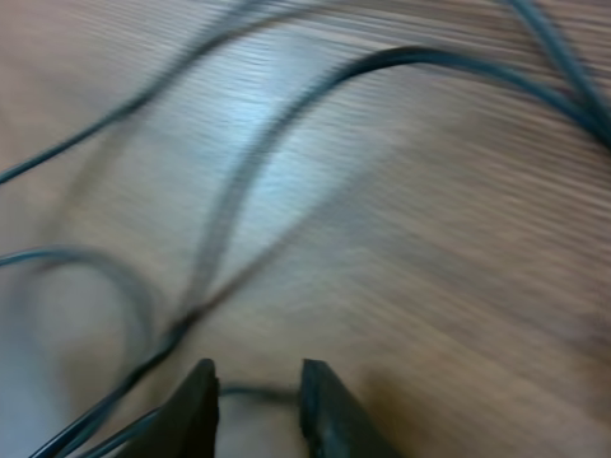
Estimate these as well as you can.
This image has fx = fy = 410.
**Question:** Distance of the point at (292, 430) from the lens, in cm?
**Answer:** 11.8cm

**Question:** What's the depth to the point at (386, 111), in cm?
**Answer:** 11.9cm

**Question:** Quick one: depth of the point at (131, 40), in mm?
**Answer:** 157mm

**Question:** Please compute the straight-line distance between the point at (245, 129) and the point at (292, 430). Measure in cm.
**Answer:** 9.3cm

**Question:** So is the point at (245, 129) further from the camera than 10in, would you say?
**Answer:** no

